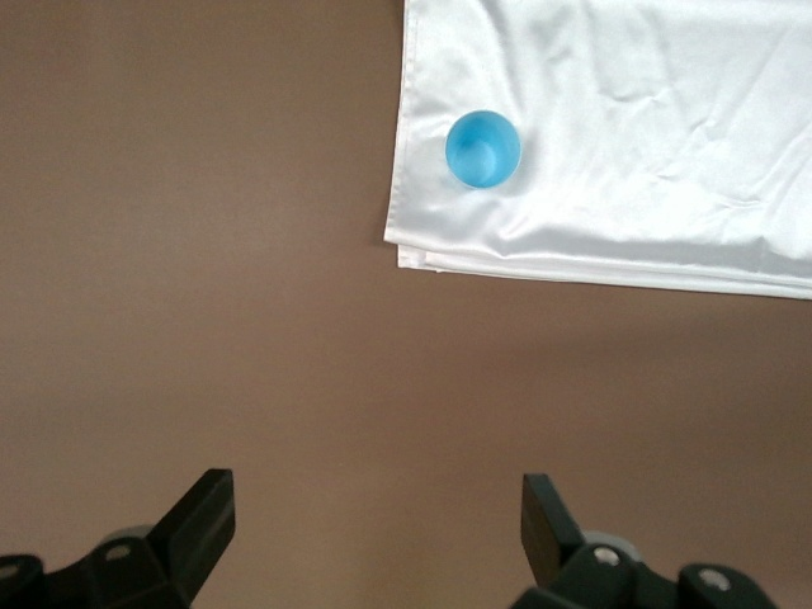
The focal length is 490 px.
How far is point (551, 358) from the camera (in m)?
0.594
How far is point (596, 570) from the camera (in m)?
0.100
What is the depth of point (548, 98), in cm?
55.2
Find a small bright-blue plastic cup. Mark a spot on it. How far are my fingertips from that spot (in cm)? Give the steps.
Where the fingertips would meet: pixel (379, 495), depth ≈ 16.4 cm
Small bright-blue plastic cup: pixel (484, 146), depth ≈ 51.4 cm
Forward = object depth − fingertip depth = 51.4 − 16.4 = 35.0 cm
Right of the fingertips ≈ 8.8 cm
Down from the fingertips ≈ -23.3 cm
Distance = √(forward² + right² + down²) = √(35.0² + 8.8² + (-23.3)²) = 43.0 cm
